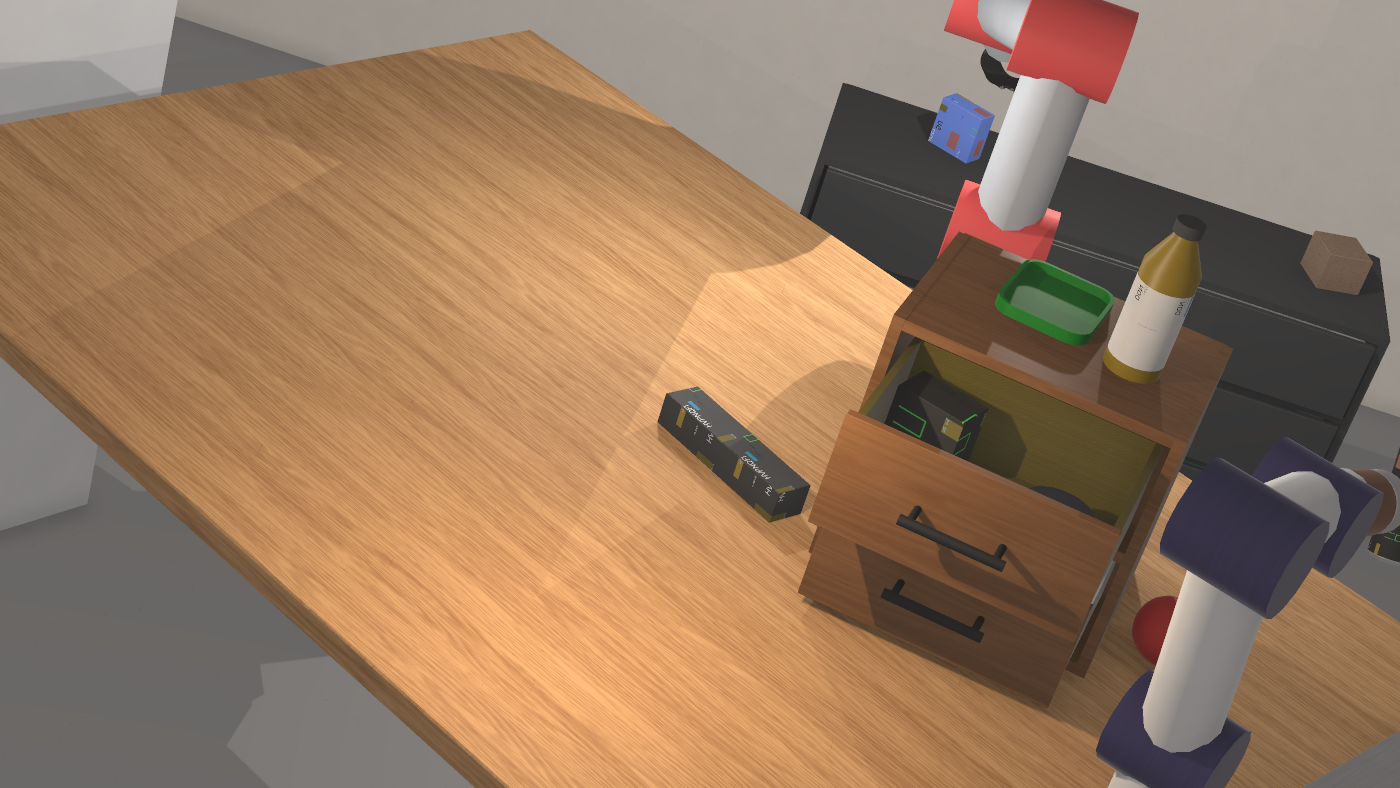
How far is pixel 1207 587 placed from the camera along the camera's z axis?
212.0 cm

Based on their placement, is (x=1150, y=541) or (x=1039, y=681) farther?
(x=1150, y=541)

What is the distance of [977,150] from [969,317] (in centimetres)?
147.7

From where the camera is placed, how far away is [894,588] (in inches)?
100.78

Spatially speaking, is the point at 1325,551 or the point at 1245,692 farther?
the point at 1245,692

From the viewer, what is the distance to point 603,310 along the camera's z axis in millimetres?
3030

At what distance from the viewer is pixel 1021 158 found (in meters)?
2.977

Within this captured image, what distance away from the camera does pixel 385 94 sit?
131.71 inches

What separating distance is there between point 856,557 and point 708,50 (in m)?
2.804

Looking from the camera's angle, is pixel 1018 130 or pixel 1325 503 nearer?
pixel 1325 503

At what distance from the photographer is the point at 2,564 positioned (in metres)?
3.780

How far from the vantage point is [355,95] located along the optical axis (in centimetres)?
332.0

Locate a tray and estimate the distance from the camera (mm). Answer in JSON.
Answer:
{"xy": [1055, 302], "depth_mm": 2683}

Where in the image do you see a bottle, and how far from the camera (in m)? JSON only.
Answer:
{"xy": [1157, 304], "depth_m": 2.544}

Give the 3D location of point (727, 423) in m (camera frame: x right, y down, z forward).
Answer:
(0.030, 0.032, 2.816)

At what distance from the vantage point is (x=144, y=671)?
12.031ft

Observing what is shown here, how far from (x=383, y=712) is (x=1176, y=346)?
4.925 feet

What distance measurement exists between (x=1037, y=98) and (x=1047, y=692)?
28.79 inches

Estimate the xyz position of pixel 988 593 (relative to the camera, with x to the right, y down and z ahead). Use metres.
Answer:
(0.270, 0.187, 2.438)
